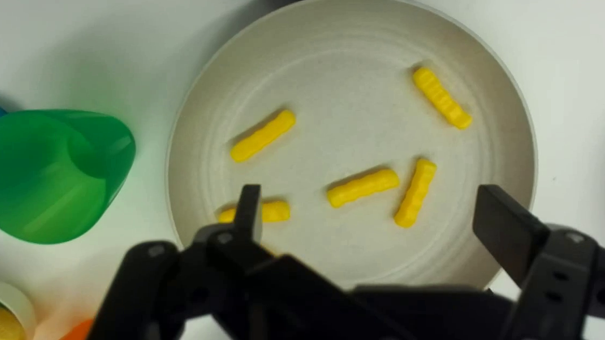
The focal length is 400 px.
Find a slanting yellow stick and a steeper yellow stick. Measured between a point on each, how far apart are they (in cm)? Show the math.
Slanting yellow stick: at (363, 187), depth ≈ 29.2 cm
Steeper yellow stick: at (415, 193), depth ≈ 29.3 cm
Offset in the image plane ≈ 3.9 cm
Depth offset = 29.3 − 29.2 = 0.1 cm
Straight-line distance = √(offset in the image plane² + depth offset²) = √(3.9² + 0.1²) = 3.9 cm
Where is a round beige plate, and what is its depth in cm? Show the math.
Position in the image: (352, 87)
Opposite edges: (187, 94), (533, 186)
Size in pixels = √((533 − 187)² + (186 − 94)²) = 358 px
True size ≈ 24.2 cm
Depth = focal length × true size / size in pixels = 400 × 24.2 / 358 = 27.0 cm
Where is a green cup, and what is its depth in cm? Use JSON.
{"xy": [46, 179], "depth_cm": 27.4}
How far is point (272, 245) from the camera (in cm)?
31.2
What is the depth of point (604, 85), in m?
0.292
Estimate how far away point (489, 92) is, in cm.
26.8
